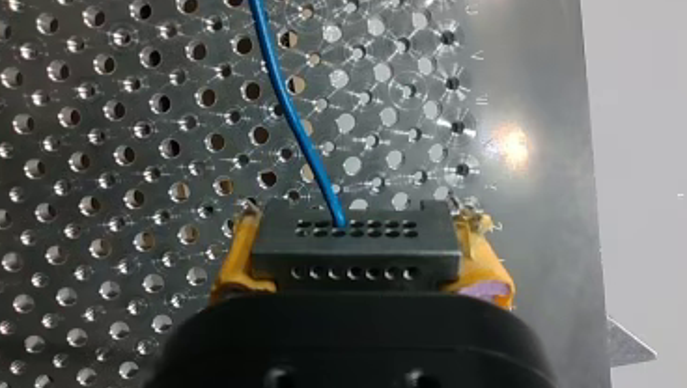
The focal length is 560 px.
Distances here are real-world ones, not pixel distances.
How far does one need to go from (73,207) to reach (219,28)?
10.5 cm

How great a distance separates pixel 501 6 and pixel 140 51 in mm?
164

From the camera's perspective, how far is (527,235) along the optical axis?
28.0 centimetres

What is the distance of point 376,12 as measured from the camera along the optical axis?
256mm

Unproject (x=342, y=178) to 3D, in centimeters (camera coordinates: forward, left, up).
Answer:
(26.7, 0.0, 0.8)

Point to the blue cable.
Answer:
(288, 101)

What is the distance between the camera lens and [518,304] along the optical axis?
0.284 metres

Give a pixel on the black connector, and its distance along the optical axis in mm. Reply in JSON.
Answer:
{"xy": [353, 239], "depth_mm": 116}

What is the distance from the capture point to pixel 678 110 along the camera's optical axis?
28.1 cm

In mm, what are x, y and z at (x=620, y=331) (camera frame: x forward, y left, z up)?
(297, -149, -74)

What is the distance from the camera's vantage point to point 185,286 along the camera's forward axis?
27.1 cm

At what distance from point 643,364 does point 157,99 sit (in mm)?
286

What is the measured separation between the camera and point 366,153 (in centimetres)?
26.6

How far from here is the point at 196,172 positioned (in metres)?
0.263

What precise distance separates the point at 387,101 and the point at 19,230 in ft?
0.586

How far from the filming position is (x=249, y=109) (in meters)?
0.259
